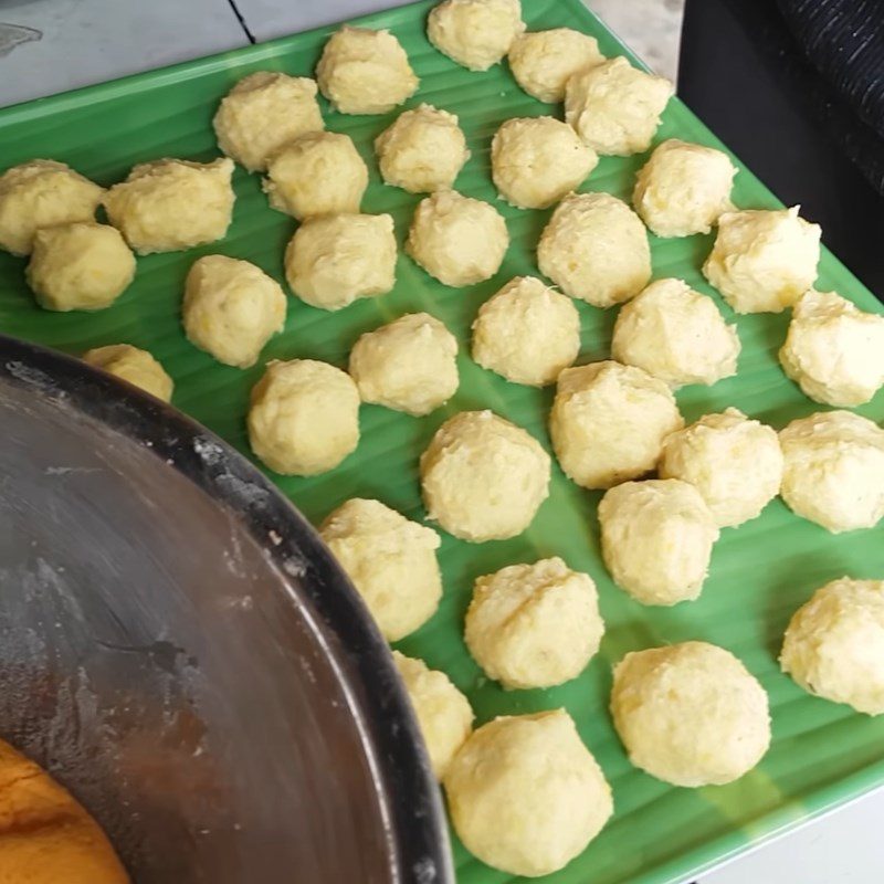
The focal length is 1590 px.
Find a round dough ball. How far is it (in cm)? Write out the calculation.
Pixel: (690, 714)
Edges: (614, 676), (766, 750)
Size in pixels = √((766 - 614)² + (750 - 676)²) = 169 px
True size ≈ 4.2 cm
Distance from the camera = focal length · true size / size in pixels = 1590 · 4.2 / 169 = 39.5 cm
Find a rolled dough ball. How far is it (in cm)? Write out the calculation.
Pixel: (526, 793)
Edges: (508, 716), (546, 873)
Size in pixels = √((546 - 508)² + (873 - 716)²) = 162 px
True size ≈ 3.9 cm
Distance from the camera = focal length · true size / size in pixels = 1590 · 3.9 / 162 = 38.3 cm
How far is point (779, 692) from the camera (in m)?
0.416
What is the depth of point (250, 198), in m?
0.504
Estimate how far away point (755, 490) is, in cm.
43.8
